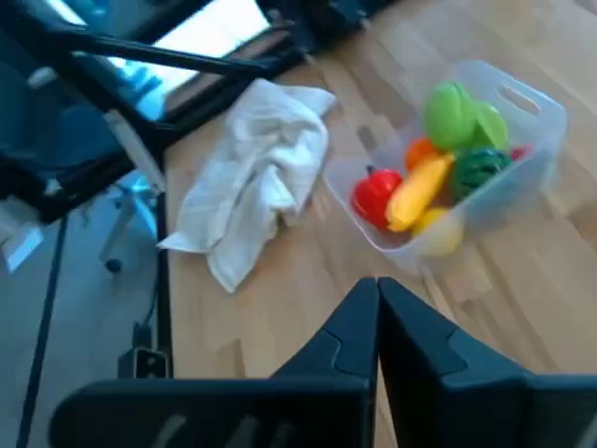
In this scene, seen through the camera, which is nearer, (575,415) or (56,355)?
(575,415)

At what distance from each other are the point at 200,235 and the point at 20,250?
2.704m

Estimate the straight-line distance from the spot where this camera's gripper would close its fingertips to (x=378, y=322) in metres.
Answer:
0.028

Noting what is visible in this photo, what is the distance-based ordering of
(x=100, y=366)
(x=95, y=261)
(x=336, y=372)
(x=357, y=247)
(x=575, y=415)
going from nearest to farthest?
(x=575, y=415), (x=336, y=372), (x=357, y=247), (x=100, y=366), (x=95, y=261)

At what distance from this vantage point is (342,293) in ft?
1.388

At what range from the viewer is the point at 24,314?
2.304 metres

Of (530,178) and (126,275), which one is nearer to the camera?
(530,178)

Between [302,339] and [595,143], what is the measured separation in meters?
0.347

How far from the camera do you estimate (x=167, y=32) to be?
99.8 cm

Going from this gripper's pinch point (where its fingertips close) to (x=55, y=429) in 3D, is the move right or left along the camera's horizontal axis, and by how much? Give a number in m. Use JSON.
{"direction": "left", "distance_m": 0.044}

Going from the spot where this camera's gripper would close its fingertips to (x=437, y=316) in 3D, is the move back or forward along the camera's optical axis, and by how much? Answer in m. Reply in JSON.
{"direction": "back", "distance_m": 0.030}

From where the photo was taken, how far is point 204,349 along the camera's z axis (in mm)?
475

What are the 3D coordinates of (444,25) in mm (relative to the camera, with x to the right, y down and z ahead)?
(208, -282, 553)

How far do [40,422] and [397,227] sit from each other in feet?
6.594

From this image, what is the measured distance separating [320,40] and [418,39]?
171 millimetres

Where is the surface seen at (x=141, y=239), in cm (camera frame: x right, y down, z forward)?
(-76.6, 7.7, 206.3)

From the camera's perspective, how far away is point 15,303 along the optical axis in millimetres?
2409

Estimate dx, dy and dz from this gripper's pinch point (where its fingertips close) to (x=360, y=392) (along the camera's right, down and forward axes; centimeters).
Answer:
(-1.6, -0.4, -7.1)

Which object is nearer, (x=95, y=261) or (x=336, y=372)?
(x=336, y=372)

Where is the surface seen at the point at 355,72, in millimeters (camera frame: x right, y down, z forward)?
(85, -225, 596)

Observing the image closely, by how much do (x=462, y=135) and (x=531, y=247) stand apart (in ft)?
0.400

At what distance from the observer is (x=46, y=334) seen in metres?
2.087

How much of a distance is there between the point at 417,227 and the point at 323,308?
130 millimetres

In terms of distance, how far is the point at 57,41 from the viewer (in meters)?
0.587

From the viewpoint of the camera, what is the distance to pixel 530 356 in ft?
0.992

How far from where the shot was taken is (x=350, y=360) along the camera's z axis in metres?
0.062

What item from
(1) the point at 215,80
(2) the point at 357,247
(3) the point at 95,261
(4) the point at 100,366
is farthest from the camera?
(3) the point at 95,261
